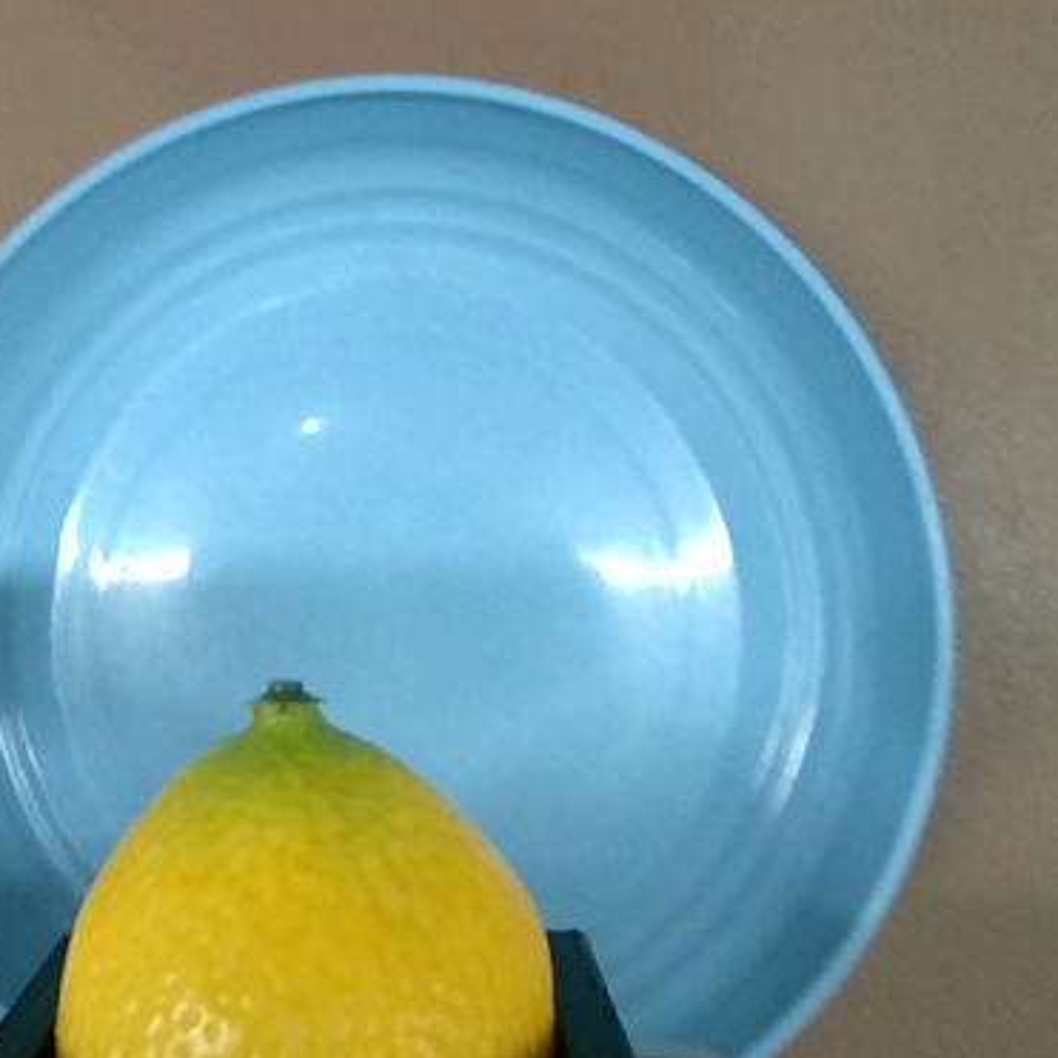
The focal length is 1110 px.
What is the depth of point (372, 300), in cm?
21.8
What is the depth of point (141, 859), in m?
0.12
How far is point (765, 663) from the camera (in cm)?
20.3
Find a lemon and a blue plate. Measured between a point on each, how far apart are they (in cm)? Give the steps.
Lemon: pixel (306, 1022), depth ~ 10.5 cm
Blue plate: pixel (406, 394), depth ~ 21.8 cm
Difference in the image plane ~ 7.9 cm
Depth difference = 21.8 - 10.5 = 11.3 cm
Total distance = sqrt(difference in the image plane**2 + depth difference**2) = sqrt(7.9**2 + 11.3**2) = 13.8 cm
